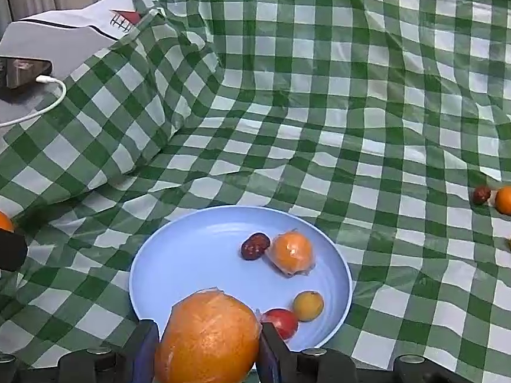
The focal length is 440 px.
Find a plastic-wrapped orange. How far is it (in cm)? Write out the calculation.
Location: (208, 348)
Edge pixels: (164, 333), (252, 366)
Size in the image = √((252 − 164)² + (366 − 333)²) = 94 px
True size ≈ 2.8 cm
Depth = focal length × true size / size in the image = 440 × 2.8 / 94 = 13.1 cm
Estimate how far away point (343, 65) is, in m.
0.63
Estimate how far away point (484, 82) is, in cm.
56.6
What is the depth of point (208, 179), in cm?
53.6
